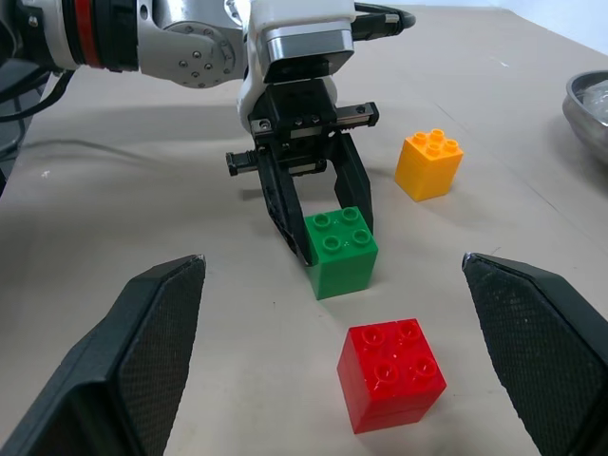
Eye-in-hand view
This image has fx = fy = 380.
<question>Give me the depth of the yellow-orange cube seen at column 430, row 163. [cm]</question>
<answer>about 24.8 cm</answer>
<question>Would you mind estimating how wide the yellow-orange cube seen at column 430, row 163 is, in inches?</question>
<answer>about 1.6 in</answer>
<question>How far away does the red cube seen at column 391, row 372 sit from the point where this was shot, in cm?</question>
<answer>about 13.6 cm</answer>
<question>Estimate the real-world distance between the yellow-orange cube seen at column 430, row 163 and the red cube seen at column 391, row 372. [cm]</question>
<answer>about 15.6 cm</answer>
